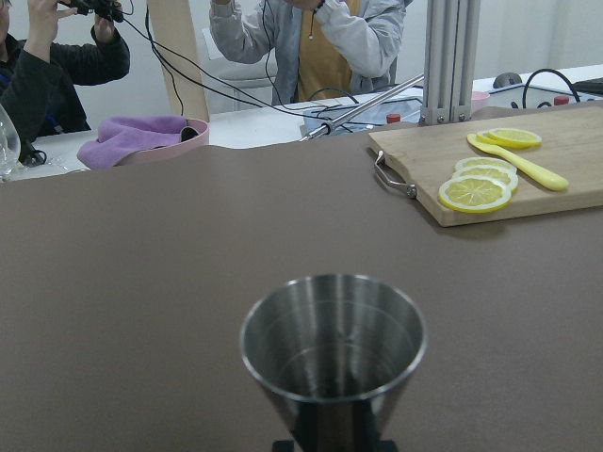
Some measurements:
**Question:** in the picture how much farther away the spot at pixel (85, 255) is than the spot at pixel (551, 333)
**Answer:** 13.1 centimetres.

**Question:** Give the depth of the spot at pixel (448, 116) relative to the camera.
**Answer:** 62.1 centimetres.

**Question:** Is the spot at pixel (85, 295) more remote from the camera than the spot at pixel (438, 155)? Answer yes or no.
**Answer:** No.

**Question:** The spot at pixel (85, 295) from the spot at pixel (85, 255), distance?
**Answer:** 6.5 centimetres.

